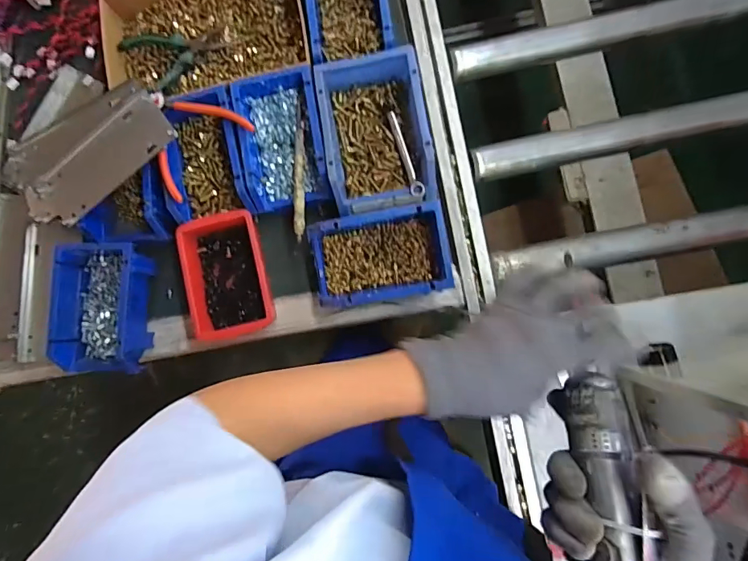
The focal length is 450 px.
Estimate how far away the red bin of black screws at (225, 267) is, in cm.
57.0
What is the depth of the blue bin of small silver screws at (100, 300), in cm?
56.3
